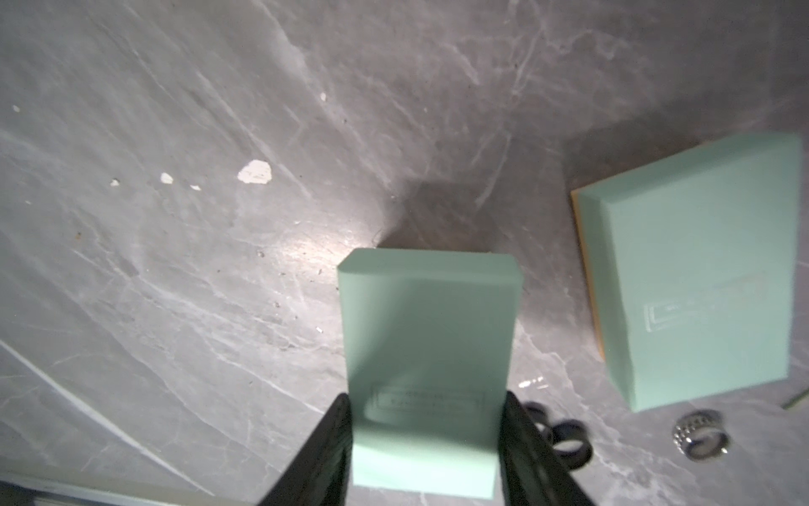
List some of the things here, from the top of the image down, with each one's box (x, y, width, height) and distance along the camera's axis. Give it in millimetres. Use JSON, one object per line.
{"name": "white paint chip", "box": [237, 160, 35, 24], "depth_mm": 110}
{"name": "silver ring", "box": [672, 410, 58, 51], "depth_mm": 141}
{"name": "black ring", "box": [552, 420, 41, 51], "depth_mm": 144}
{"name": "black ring", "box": [683, 431, 47, 30], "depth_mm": 144}

